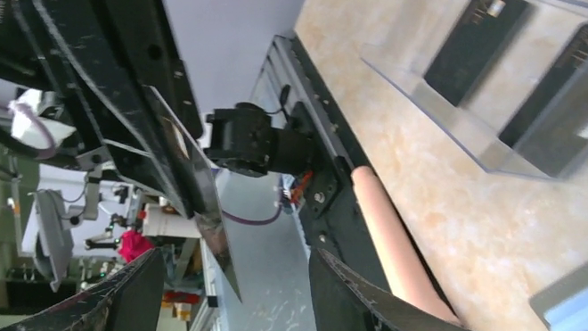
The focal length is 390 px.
The lateral move that lines the hand up with the thin black credit card at (494, 16) is 204 mm to the right.
From where the picture was taken, the thin black credit card at (494, 16) is about 306 mm away.
